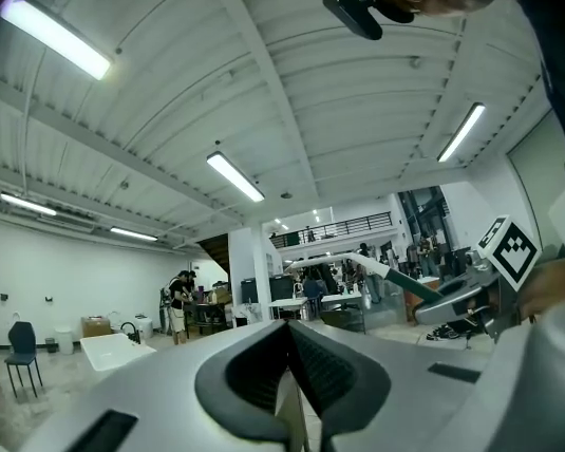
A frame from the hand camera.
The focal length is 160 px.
Tell me the distance from the camera to the spot at pixel column 398, row 150. [metres] Tell me briefly.
=> 2.30 m or so.
Can you tell how far the spot at pixel column 165, row 260 is from the camera (metres)? Tell me briefly.
=> I'd say 4.89 m.
how far is the spot at pixel column 398, row 150 from the spot at pixel column 165, row 260 in real life
[metres] Tell me briefly.
=> The distance is about 7.13 m.
